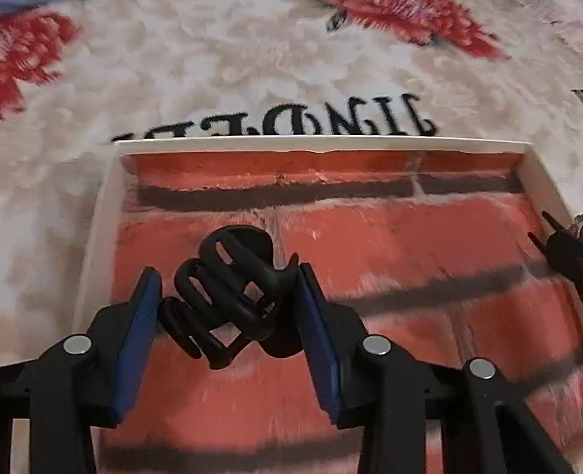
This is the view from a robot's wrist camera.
Q: Which would the camera see as farther away: the spot at pixel (391,43) or the spot at pixel (68,346)?
A: The spot at pixel (391,43) is further away.
Q: Can you tell how far the spot at pixel (181,447) is from the camera?
A: Close to 15.3 cm.
Q: Which is closer: the spot at pixel (75,2), the spot at pixel (107,49)?
A: It looks like the spot at pixel (107,49) is nearer.
